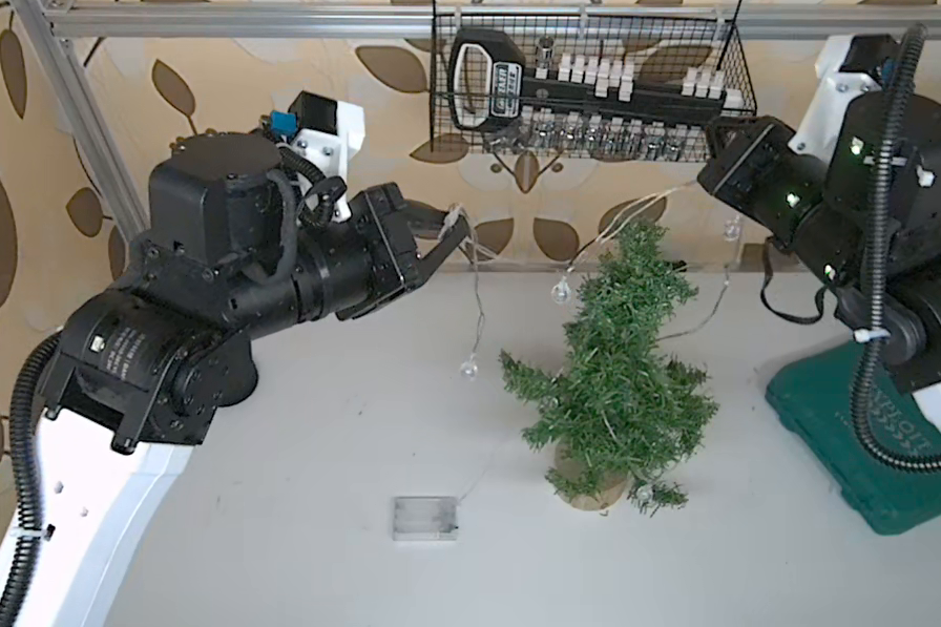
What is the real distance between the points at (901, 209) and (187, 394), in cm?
40.8
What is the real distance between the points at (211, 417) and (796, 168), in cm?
41.9
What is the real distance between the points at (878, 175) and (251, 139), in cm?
34.3
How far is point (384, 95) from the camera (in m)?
1.026
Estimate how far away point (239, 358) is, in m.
0.424
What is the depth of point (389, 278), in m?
0.488
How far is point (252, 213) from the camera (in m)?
0.412
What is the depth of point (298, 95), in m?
0.515
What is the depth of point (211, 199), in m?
0.390
